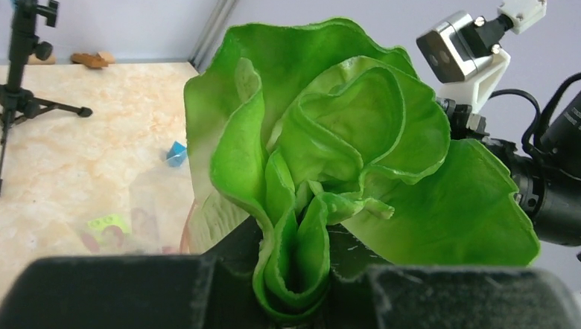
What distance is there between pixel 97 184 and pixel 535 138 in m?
0.512

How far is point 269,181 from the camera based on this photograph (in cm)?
9.6

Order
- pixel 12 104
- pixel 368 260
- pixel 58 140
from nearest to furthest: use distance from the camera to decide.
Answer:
pixel 368 260
pixel 12 104
pixel 58 140

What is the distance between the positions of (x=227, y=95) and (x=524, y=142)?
0.214m

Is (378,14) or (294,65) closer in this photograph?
(294,65)

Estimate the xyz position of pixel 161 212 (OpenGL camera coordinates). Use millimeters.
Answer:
(-198, -73, -495)

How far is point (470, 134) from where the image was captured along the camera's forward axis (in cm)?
19.4

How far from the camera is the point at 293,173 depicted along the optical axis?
104 millimetres

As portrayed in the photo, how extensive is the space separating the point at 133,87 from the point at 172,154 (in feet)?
0.634

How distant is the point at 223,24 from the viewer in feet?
2.664

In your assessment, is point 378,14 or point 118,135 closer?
point 118,135

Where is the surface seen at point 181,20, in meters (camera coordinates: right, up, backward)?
(-0.252, 0.333, -0.735)

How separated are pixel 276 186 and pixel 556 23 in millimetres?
621

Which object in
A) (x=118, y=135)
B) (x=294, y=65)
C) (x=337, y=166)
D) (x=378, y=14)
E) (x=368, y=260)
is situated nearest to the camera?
(x=368, y=260)

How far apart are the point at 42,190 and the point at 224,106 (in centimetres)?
41.4

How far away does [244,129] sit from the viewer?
0.093m

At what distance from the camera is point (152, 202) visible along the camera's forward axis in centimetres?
49.8

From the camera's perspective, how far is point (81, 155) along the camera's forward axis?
0.477 metres

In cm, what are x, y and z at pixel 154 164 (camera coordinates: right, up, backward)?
(-23.1, 0.1, -54.9)

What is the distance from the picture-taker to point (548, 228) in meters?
0.212

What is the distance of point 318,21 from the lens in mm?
698

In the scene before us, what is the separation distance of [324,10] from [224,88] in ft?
2.118

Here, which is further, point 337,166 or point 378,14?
point 378,14
